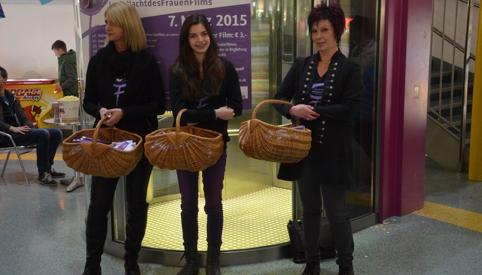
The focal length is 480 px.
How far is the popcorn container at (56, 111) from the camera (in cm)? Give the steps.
Opposite edges: (54, 102), (57, 119)
Physical size ≈ 19.4 cm
Size in pixels = √((57 − 54)² + (119 − 102)²) = 17 px
Distance from the camera = focal length × physical size / size in pixels = 480 × 19.4 / 17 = 547.8 cm
